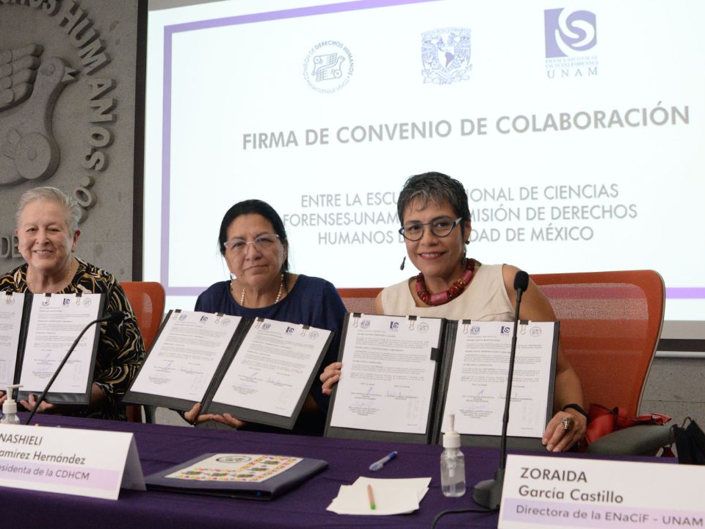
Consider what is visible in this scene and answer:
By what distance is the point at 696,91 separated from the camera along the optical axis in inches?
133

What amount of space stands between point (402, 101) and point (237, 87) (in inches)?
37.9

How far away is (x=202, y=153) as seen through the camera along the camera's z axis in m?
4.16

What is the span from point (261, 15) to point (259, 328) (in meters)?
2.57

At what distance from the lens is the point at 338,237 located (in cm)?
384

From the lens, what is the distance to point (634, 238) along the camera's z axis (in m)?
3.43

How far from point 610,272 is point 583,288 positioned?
0.32 feet

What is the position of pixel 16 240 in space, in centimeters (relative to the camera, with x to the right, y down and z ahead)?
(-211, -15, 452)

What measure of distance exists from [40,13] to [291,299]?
322 cm

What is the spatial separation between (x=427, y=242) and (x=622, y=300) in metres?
0.64

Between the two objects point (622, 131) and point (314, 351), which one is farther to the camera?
point (622, 131)

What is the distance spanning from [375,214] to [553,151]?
3.00ft

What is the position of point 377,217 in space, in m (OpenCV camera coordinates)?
(0.13, -0.24, 3.80)

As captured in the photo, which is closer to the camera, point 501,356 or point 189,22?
point 501,356

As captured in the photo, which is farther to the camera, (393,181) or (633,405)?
(393,181)

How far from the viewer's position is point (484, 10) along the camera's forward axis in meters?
3.67

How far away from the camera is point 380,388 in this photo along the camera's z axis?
183 cm

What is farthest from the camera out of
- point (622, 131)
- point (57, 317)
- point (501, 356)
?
point (622, 131)

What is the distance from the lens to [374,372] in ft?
6.07

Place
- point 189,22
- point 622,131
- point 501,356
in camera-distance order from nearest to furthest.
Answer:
point 501,356 < point 622,131 < point 189,22

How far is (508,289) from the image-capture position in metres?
2.32

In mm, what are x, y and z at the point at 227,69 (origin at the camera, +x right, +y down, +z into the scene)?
(-709, -1103, 4134)

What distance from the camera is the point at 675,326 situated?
3.48 meters
